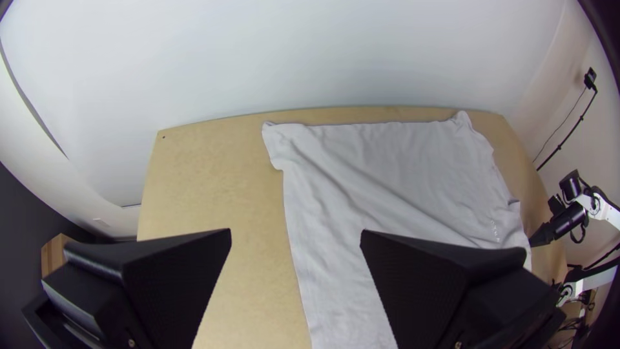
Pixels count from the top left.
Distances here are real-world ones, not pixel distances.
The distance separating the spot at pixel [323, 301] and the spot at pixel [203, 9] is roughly 51 cm.
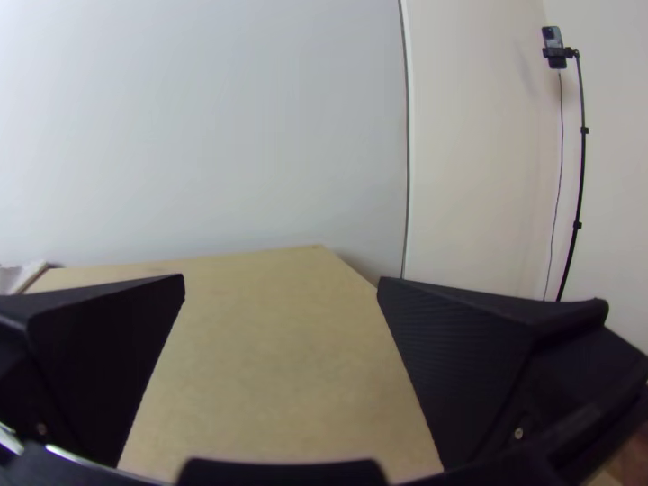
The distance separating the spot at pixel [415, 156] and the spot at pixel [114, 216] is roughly 67 cm.
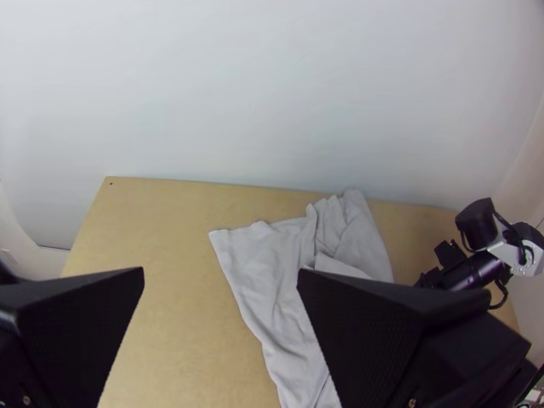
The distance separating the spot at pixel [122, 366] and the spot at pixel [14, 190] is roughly 66 cm.
